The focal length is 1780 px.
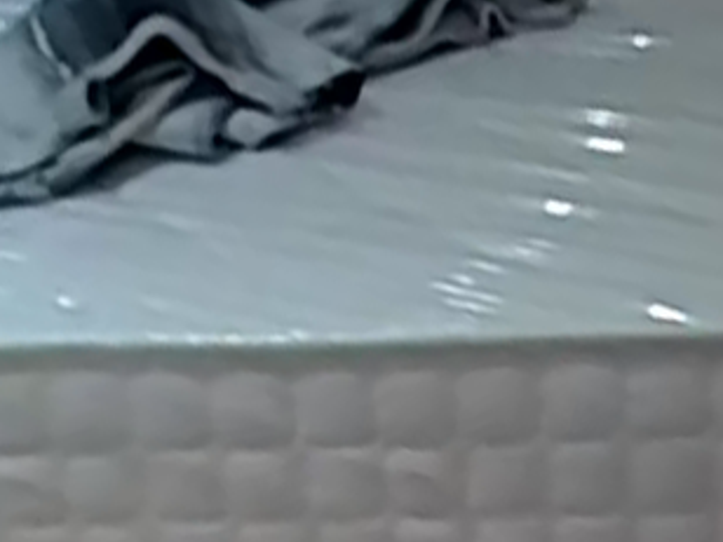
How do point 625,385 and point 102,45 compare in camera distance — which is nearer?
point 625,385

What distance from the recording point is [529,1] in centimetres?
136.0

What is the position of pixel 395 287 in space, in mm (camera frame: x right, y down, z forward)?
(19, 9, 1017)

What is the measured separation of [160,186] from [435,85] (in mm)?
226

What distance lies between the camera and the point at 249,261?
3.560 feet

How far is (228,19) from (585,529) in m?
0.49

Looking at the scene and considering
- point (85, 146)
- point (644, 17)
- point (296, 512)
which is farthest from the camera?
point (644, 17)

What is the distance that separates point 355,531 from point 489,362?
14.8 centimetres

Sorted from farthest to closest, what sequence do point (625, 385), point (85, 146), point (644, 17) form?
point (644, 17)
point (85, 146)
point (625, 385)

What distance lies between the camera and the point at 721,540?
98.7cm

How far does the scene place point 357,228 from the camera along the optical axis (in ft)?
3.60

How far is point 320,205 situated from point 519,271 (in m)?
0.17

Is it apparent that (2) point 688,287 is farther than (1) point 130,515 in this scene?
No

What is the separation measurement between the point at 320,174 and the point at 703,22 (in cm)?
32.1

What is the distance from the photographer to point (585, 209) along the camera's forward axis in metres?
1.06

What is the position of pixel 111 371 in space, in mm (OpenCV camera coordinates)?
(-142, 58, 1030)

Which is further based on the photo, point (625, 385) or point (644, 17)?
point (644, 17)

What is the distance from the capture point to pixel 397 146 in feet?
3.91

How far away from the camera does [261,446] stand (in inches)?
40.71

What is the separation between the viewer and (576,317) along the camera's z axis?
954 millimetres

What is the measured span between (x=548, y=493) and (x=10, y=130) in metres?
0.46

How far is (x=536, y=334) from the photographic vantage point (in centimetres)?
96.0

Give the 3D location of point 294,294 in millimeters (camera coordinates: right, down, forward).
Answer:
(-38, 14, 1035)
